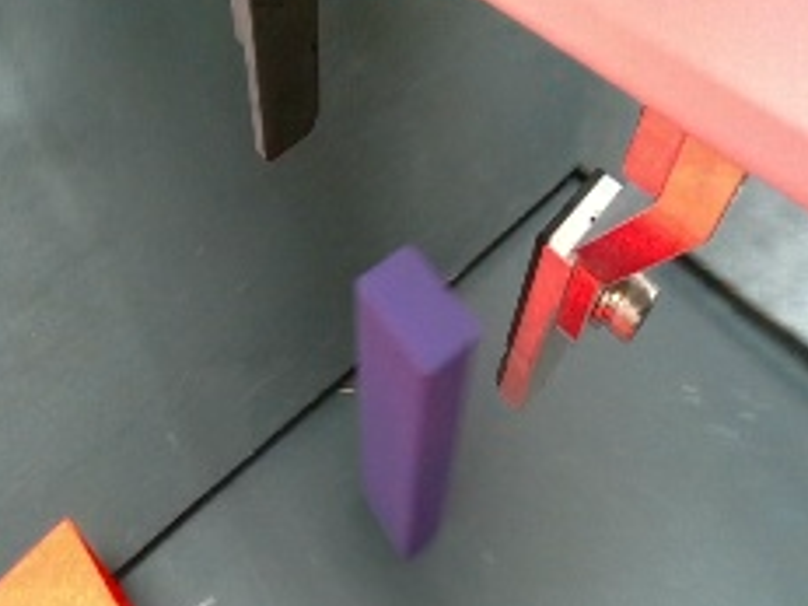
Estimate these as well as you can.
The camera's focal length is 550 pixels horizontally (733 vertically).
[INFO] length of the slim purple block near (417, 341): 10 centimetres
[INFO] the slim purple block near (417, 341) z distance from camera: 15 centimetres
